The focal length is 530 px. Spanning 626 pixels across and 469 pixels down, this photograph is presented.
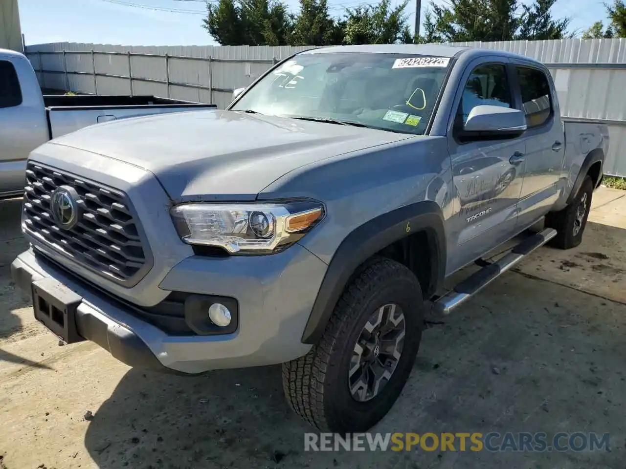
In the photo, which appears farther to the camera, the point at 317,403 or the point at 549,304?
the point at 549,304

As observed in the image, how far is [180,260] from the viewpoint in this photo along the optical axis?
203 cm

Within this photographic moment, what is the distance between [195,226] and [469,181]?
174 cm

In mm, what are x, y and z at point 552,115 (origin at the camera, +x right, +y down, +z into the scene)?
(2004, -1001, 4422)

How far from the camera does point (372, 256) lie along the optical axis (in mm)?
2541

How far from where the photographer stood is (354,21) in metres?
29.1

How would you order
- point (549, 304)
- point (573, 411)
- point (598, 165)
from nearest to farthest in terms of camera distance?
point (573, 411), point (549, 304), point (598, 165)

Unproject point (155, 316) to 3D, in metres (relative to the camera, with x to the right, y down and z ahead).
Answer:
(-0.64, 0.33, 2.13)

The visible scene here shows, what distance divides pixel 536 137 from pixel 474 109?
4.27 ft

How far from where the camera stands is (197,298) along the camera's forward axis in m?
2.02

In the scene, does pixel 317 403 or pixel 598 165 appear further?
pixel 598 165

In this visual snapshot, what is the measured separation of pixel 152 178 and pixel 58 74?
26.0 m

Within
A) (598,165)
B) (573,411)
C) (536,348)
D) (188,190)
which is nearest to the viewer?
(188,190)

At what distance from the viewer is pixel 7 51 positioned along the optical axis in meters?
5.91

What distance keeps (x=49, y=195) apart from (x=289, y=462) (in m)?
1.70

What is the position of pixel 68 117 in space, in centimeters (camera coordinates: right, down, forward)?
(-265, -126, 573)

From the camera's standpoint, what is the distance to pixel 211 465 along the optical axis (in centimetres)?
244

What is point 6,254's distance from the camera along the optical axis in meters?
4.98

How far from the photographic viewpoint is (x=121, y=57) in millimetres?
20672

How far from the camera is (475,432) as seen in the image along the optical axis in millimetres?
2754

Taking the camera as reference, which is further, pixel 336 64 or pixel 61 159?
pixel 336 64

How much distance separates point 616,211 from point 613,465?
5.83 m

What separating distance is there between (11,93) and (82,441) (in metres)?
4.43
